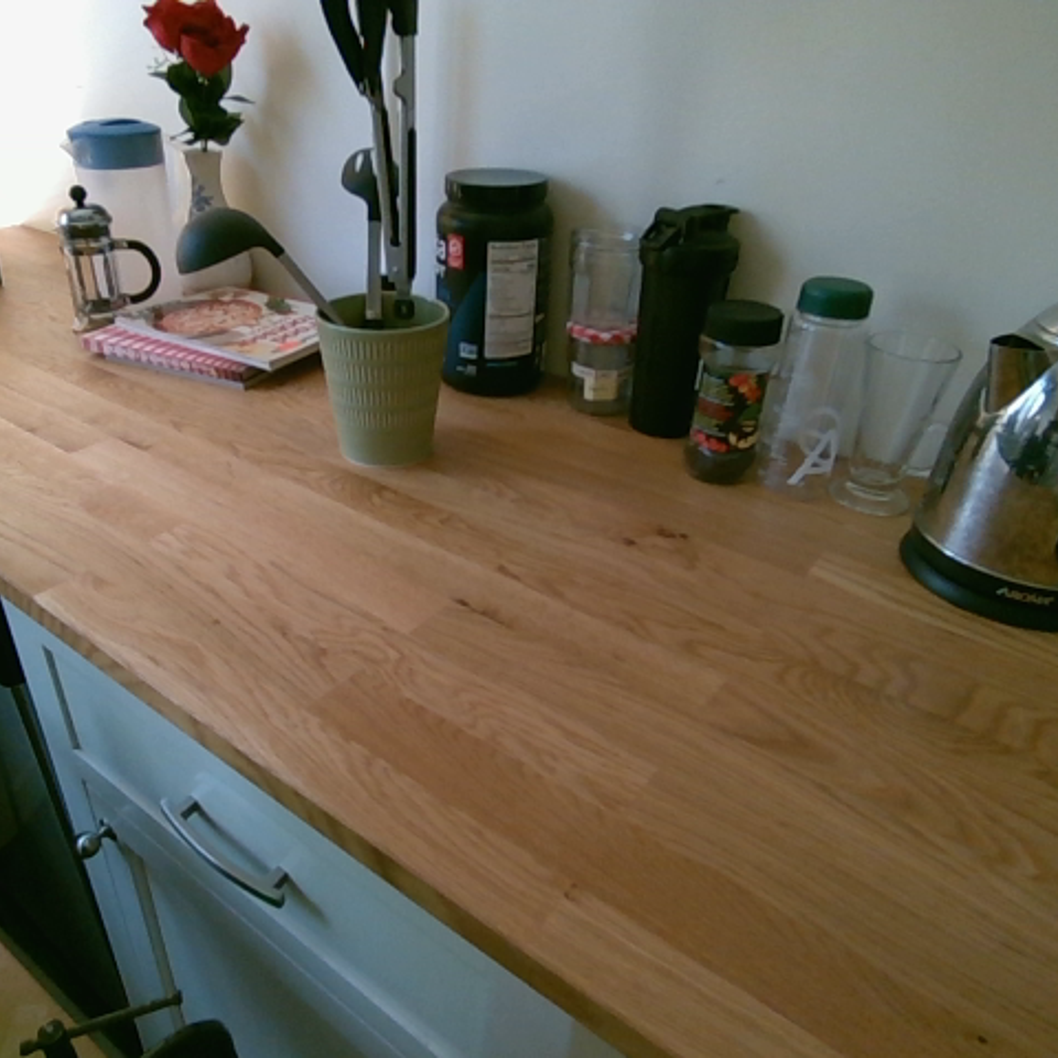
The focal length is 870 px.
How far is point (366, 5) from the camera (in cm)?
66.8
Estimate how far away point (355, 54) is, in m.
0.697
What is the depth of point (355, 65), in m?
0.704
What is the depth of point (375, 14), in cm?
67.2
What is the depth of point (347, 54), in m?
0.699
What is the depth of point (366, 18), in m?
0.676
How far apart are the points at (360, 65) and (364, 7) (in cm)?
4.3
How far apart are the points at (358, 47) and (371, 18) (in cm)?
2.6
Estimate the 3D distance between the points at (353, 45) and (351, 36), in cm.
0.7
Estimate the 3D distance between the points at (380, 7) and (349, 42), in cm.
3.5
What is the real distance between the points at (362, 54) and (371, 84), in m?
0.024
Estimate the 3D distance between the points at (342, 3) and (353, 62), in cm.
4.3
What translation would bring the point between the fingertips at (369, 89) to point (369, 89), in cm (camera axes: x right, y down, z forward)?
0.1, 0.6, -1.2
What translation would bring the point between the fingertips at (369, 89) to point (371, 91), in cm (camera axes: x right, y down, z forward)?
0.3, 0.7, -1.1
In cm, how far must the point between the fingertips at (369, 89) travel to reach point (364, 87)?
1.3
